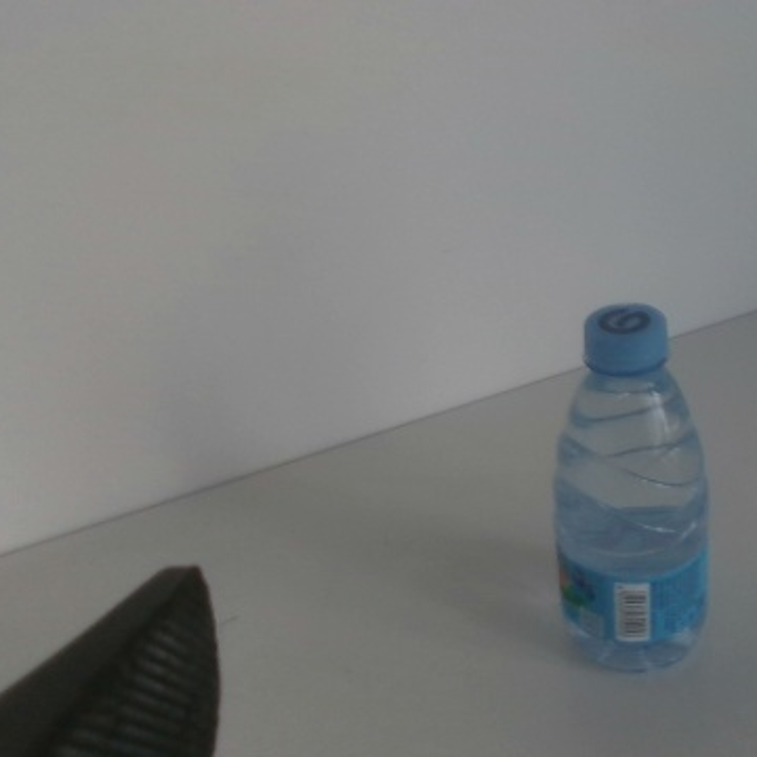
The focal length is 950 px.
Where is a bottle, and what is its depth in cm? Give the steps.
Position in the image: (631, 482)
Endpoints: (554, 487), (707, 487)
Span in pixels = 707 - 554 = 153 px
True span ~ 6.3 cm
Distance = focal length * true span / span in pixels = 950 * 6.3 / 153 = 39.1 cm
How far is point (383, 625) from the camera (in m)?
0.474
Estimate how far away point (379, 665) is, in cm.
45.3
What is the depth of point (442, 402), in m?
0.620
